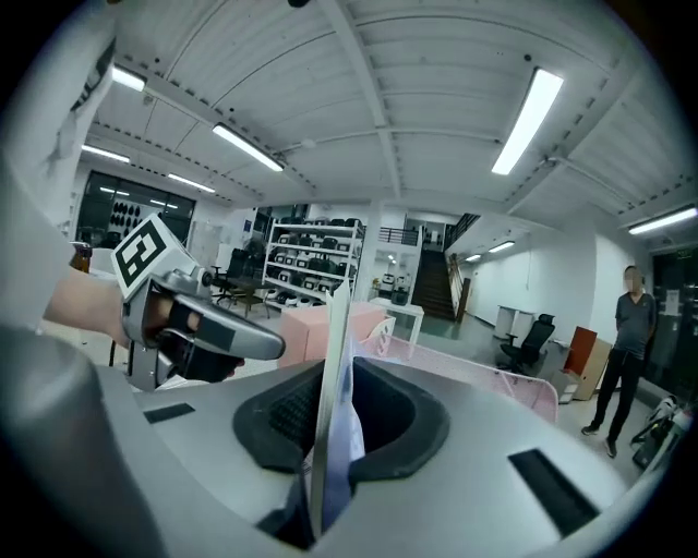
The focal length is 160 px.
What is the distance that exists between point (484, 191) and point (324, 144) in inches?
105.53

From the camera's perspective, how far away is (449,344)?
8.347 ft

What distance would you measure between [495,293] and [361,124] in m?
4.99

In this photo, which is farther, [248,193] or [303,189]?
[248,193]

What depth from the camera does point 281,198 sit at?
4075 mm

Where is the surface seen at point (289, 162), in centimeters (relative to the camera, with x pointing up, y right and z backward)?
(210.8, -105.8, -261.1)

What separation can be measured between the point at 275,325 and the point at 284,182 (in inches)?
122.81

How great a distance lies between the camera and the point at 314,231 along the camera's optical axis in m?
3.41

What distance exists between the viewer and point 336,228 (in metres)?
2.92

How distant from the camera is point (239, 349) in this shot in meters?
0.13

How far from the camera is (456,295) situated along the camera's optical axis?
4.18 metres

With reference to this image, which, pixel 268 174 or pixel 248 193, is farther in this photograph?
pixel 248 193

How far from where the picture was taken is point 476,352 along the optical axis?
2260 millimetres

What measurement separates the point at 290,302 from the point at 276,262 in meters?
1.03

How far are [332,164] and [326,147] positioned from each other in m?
0.43

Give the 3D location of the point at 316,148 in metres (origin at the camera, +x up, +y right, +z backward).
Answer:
(1.978, -0.461, -2.153)

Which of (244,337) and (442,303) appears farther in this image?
(442,303)

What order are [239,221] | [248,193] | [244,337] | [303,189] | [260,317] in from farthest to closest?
[239,221], [248,193], [303,189], [260,317], [244,337]

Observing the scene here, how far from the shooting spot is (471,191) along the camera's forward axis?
223.9cm

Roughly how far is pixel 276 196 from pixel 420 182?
3685 mm

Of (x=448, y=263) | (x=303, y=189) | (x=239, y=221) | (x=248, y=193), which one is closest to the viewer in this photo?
(x=303, y=189)

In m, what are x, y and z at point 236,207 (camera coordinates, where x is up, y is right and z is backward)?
(2.341, -3.748, -4.742)

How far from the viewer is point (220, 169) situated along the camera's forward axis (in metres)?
2.78
